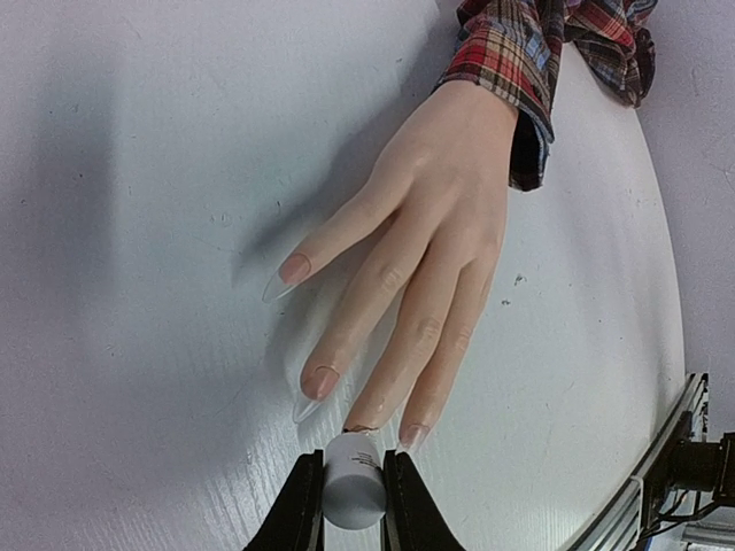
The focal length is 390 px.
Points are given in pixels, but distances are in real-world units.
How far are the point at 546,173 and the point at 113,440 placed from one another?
0.31 metres

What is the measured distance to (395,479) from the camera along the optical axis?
0.07 metres

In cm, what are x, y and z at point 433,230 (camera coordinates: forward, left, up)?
(14.5, -2.8, 1.4)

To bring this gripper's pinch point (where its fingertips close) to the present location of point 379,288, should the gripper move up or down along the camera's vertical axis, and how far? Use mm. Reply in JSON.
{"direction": "up", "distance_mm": 45}

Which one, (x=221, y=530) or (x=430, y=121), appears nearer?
(x=221, y=530)

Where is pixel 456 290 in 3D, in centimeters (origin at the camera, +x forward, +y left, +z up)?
(15.2, -3.9, -0.9)

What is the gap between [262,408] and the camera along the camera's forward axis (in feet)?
0.46

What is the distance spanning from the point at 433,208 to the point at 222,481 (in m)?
0.13

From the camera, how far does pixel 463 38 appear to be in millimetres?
210

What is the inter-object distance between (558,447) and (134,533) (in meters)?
0.26

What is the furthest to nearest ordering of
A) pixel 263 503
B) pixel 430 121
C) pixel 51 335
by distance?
pixel 430 121
pixel 263 503
pixel 51 335

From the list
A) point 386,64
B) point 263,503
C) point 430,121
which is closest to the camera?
point 263,503

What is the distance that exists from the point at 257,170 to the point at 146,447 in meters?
0.12

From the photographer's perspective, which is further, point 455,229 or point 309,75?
point 309,75

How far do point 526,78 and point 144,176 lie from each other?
0.20 metres

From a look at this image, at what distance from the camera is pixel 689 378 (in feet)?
1.46

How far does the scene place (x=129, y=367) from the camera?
11.8cm

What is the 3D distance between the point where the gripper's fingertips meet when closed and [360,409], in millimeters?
37

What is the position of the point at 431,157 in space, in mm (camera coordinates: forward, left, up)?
(148, -29, 44)

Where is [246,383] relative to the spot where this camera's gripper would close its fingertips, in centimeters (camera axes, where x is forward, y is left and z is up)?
(4.5, 4.2, 0.8)

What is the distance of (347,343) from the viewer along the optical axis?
12.9cm

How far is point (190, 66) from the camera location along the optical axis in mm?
145

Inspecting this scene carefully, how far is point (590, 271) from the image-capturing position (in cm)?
28.3

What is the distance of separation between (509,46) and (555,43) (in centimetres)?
11.1

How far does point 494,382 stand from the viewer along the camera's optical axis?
0.672 feet

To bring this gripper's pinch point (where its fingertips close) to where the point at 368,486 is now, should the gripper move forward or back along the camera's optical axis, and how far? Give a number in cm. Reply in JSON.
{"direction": "back", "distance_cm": 2.0}
